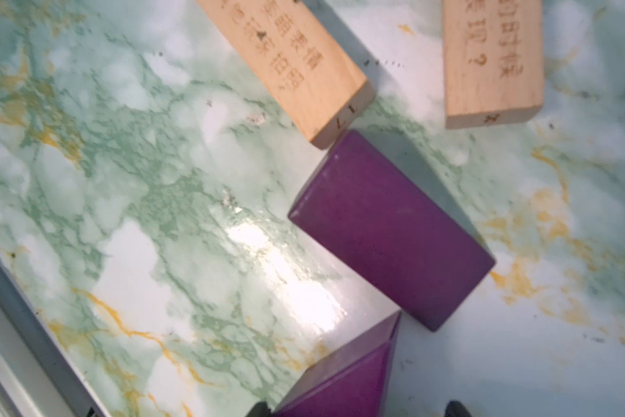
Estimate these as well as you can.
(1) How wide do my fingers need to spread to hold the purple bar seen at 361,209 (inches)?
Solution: 1.1
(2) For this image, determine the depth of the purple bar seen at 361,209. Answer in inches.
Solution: 3.7
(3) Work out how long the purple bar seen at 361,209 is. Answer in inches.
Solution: 2.3
